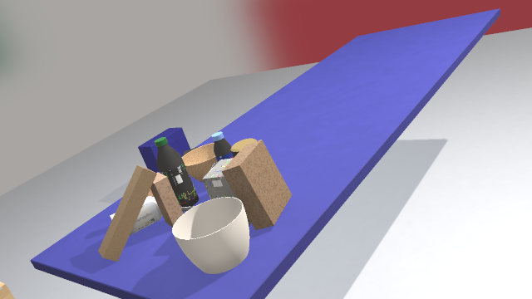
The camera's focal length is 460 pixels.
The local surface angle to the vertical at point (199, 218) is 6 deg.
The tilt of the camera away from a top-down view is 70 deg.
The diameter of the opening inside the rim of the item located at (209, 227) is 0.138 meters.
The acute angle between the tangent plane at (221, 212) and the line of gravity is 7 deg.
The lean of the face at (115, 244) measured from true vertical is 0 deg.
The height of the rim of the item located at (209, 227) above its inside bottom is 0.092 meters.
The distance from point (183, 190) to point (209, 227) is 0.229 meters.
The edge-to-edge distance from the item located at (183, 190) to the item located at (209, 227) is 0.223 meters.
